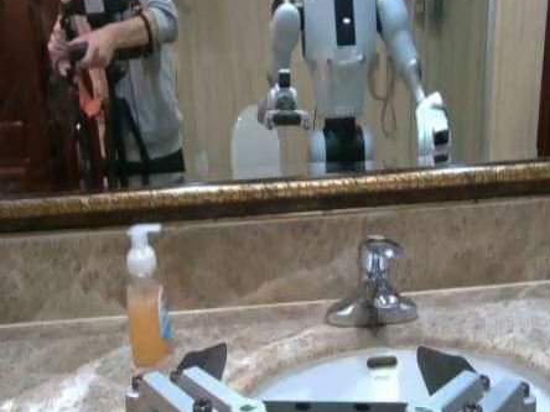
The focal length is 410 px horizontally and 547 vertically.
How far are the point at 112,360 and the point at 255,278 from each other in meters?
0.200

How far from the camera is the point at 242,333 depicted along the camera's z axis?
55.1 centimetres

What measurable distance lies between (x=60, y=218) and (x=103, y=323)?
12.7 centimetres

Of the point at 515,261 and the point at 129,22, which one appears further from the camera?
the point at 129,22

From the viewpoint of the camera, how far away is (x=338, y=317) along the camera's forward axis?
0.553 metres

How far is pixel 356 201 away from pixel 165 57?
0.808 m

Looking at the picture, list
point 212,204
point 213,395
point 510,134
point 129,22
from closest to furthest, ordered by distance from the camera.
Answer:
point 213,395 → point 212,204 → point 129,22 → point 510,134

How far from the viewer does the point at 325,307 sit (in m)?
0.573

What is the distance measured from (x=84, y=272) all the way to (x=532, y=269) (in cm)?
65.4

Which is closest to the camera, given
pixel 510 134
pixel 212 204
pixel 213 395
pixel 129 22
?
pixel 213 395

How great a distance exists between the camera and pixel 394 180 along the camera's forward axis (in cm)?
56.2

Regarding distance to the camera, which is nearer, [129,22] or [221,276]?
[221,276]

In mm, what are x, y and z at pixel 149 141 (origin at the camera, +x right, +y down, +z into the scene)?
(-366, -141, 1219)

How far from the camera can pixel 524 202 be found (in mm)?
580

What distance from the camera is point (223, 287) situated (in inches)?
22.82

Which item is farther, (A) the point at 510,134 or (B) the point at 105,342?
(A) the point at 510,134

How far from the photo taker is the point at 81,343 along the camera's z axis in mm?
567

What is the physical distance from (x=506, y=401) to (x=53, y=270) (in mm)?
598

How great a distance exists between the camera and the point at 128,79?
1.183m

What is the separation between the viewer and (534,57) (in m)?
1.620

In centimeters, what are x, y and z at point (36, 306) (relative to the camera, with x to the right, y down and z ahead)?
(-33.7, 10.7, 59.5)

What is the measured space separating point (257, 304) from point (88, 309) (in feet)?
0.786

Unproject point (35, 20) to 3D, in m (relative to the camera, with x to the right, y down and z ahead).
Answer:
(-0.976, -0.568, 1.742)
